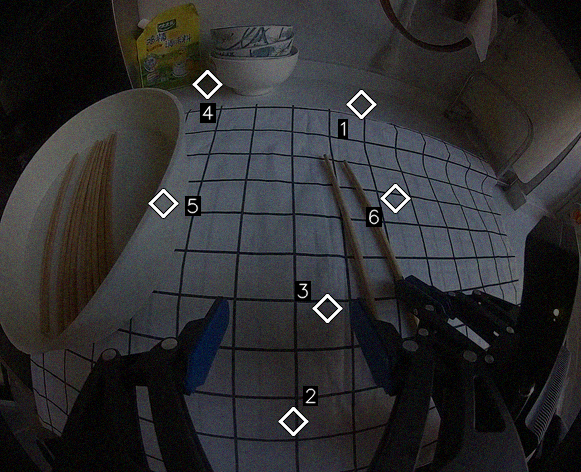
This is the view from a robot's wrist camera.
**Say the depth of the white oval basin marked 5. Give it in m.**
0.116 m

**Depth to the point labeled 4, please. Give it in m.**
0.309 m

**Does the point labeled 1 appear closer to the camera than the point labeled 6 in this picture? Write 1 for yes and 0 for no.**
0

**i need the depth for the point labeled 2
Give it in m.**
0.130 m

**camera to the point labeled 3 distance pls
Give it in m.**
0.172 m

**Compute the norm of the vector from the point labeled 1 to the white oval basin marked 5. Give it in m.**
0.360 m

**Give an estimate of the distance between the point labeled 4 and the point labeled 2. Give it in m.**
0.489 m

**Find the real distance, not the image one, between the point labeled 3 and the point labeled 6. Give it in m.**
0.149 m

